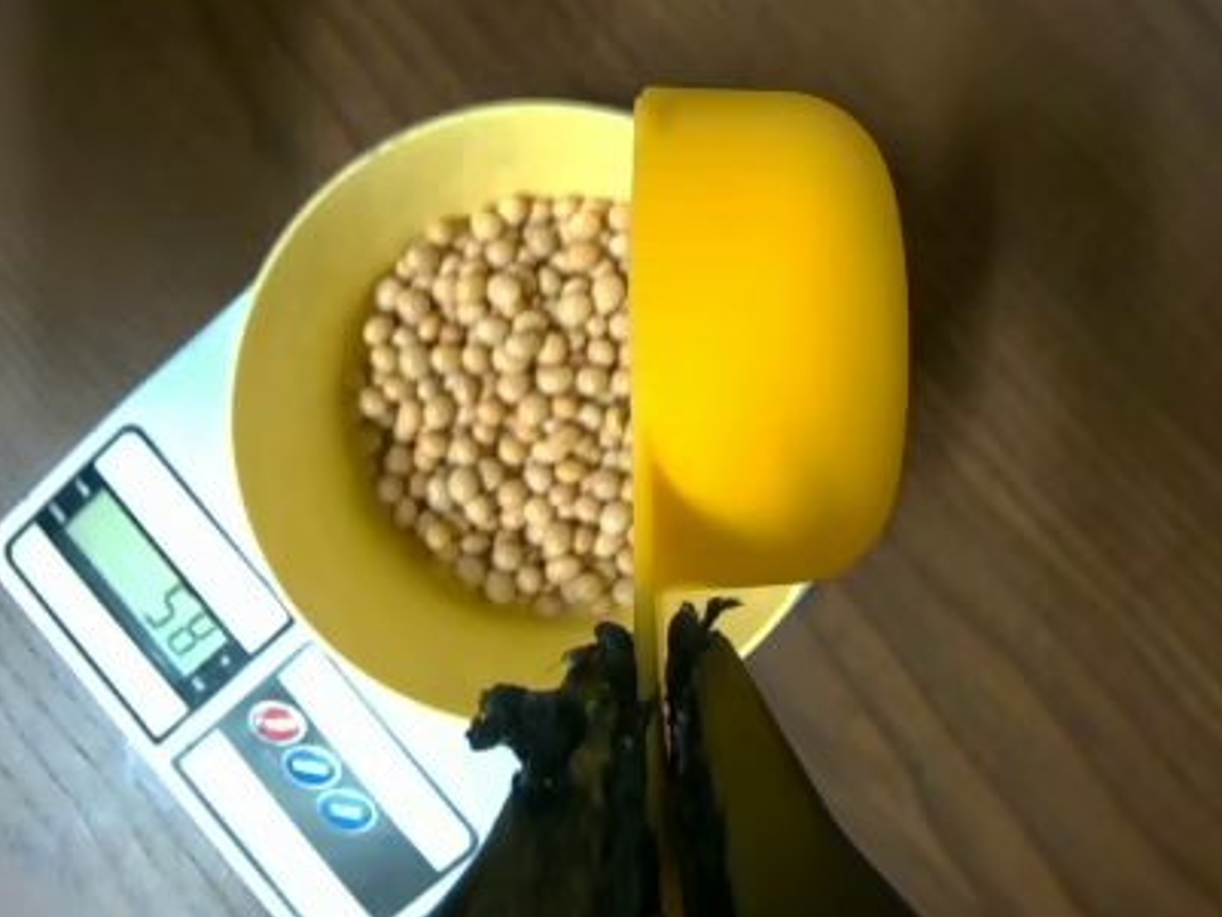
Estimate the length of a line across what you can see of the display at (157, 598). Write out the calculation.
True size: about 5.2 cm
Endpoints: (82, 505), (206, 660)
Apparent size = sqrt((206 - 82)^2 + (660 - 505)^2) = 198 px
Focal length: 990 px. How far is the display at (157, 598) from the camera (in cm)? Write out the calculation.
Depth = focal length * true size / apparent size = 990 * 5.2 / 198 = 26.0 cm
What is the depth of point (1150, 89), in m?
0.263
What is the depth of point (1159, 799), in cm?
26.1
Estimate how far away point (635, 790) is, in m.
0.070
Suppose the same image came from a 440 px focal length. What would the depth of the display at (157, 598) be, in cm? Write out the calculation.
Depth = focal length * true size / apparent size = 440 * 5.2 / 198 = 11.6 cm
